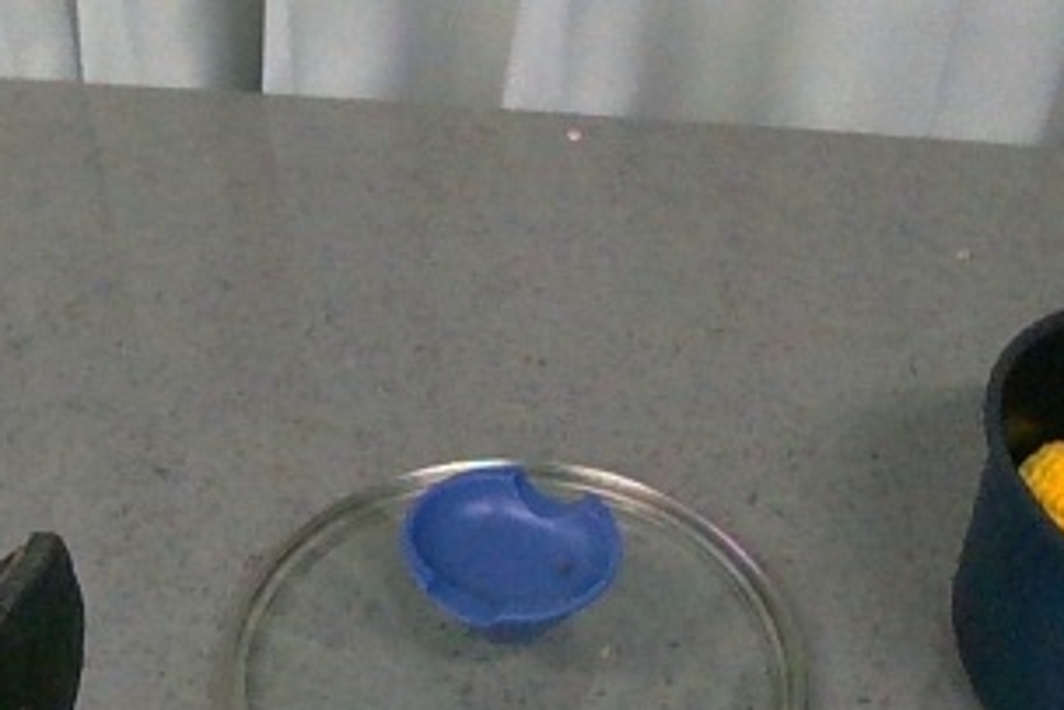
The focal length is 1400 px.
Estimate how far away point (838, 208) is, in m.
0.661
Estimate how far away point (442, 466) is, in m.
0.490
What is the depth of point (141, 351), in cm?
54.9
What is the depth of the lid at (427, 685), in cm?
40.2
